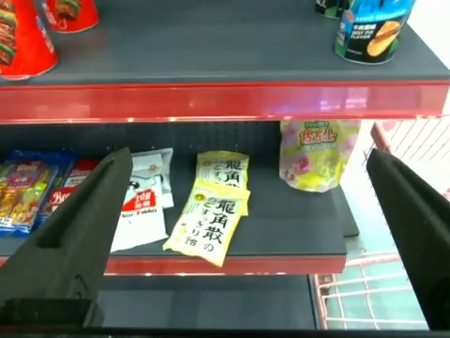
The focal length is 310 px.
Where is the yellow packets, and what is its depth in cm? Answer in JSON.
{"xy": [217, 211], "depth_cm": 68.1}
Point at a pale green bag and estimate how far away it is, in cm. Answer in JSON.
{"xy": [320, 149], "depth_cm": 68.7}
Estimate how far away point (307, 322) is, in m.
0.922
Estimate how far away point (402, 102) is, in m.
0.329
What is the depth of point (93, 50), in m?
0.375
